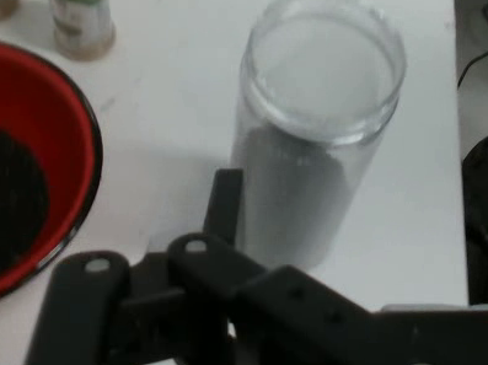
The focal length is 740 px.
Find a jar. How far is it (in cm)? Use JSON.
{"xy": [317, 121], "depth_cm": 27.2}
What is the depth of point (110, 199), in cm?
43.1
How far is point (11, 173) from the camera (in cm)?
42.0
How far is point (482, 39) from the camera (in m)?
1.20
